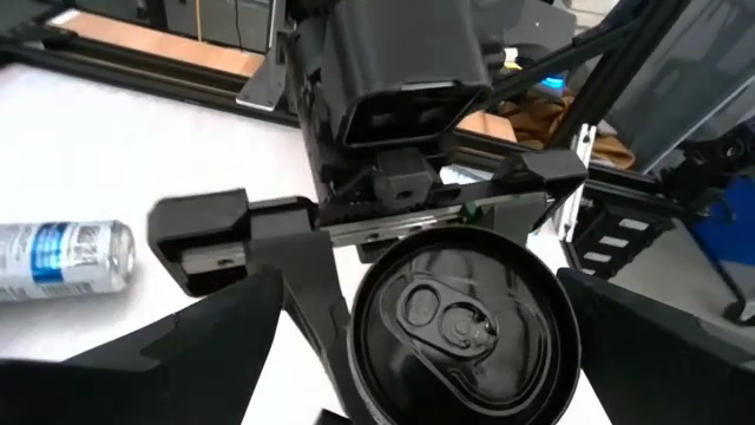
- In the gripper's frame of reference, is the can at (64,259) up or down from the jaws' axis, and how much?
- 6.4 cm down
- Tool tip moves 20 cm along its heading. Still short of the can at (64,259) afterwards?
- no
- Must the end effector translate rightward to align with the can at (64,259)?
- no
